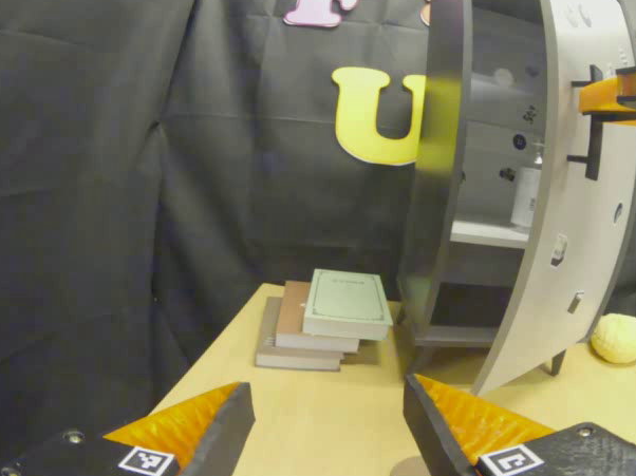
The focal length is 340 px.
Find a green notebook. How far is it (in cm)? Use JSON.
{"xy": [347, 311], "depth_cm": 65.3}
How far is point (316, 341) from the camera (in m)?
0.62
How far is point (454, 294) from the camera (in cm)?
73.9
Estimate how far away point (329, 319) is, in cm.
61.4
